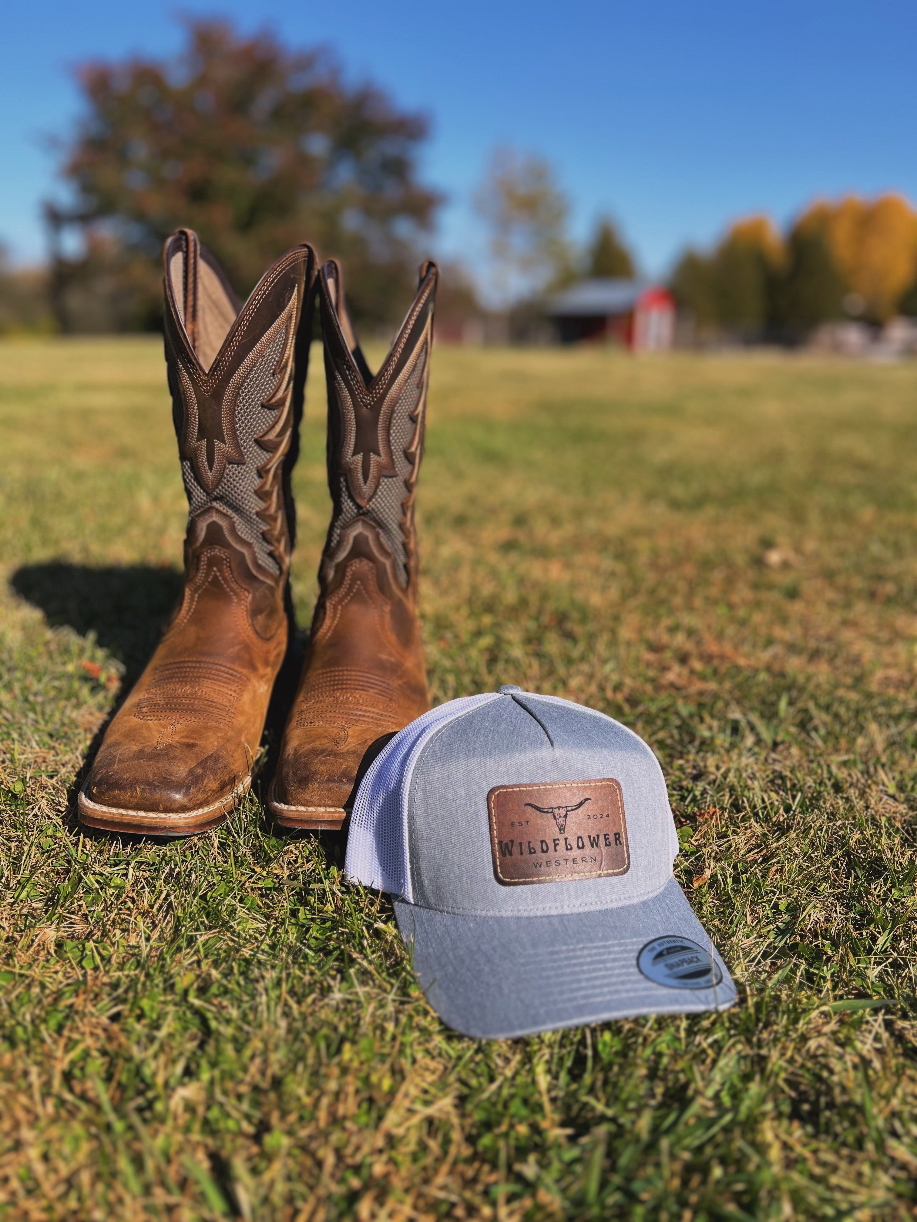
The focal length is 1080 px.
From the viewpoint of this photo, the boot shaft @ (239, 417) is 70 centimetres away.
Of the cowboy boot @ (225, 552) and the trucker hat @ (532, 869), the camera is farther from the cowboy boot.
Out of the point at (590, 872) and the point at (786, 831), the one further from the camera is the point at (786, 831).
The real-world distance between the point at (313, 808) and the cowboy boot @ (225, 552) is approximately 20 centimetres.
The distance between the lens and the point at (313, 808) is 62 centimetres.
